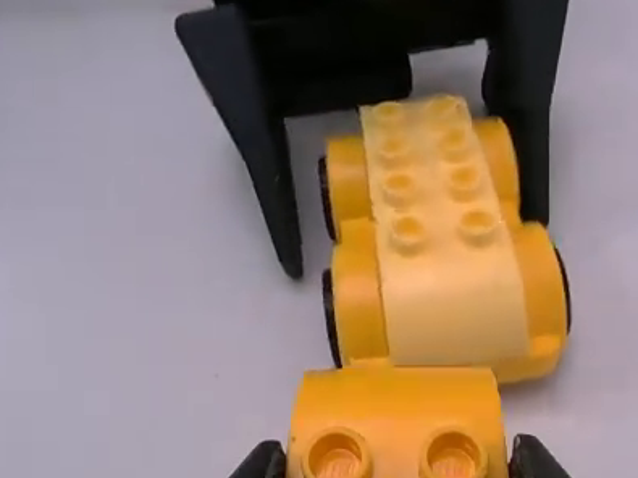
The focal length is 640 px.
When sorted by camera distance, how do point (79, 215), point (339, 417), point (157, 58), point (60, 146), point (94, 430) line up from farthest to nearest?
point (157, 58)
point (60, 146)
point (79, 215)
point (94, 430)
point (339, 417)

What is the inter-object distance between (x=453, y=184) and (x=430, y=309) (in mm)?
34

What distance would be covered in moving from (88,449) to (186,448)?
2.6cm

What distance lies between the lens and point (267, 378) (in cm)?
17.8

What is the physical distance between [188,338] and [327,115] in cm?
11.3

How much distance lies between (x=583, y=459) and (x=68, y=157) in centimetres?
22.2

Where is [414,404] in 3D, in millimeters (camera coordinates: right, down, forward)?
(15, 26, 97)

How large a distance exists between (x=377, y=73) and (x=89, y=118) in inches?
5.19

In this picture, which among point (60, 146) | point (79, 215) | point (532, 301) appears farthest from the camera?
point (60, 146)

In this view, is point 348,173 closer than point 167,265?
Yes

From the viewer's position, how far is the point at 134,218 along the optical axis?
0.23 m

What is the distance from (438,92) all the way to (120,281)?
14.4 centimetres

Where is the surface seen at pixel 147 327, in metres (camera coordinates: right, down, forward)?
(-0.051, 0.027, 0.198)

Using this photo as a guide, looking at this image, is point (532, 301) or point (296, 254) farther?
point (296, 254)

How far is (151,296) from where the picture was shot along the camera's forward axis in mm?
207

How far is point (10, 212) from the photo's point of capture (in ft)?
0.81

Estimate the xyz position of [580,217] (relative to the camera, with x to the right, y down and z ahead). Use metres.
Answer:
(0.086, -0.007, 0.200)

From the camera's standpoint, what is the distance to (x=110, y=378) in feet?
0.61

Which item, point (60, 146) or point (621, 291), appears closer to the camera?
point (621, 291)

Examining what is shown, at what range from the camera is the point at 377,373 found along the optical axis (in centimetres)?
10.7

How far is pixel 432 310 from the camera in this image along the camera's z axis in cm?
14.3

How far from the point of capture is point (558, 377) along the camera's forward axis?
0.16 m

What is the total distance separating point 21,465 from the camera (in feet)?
0.56
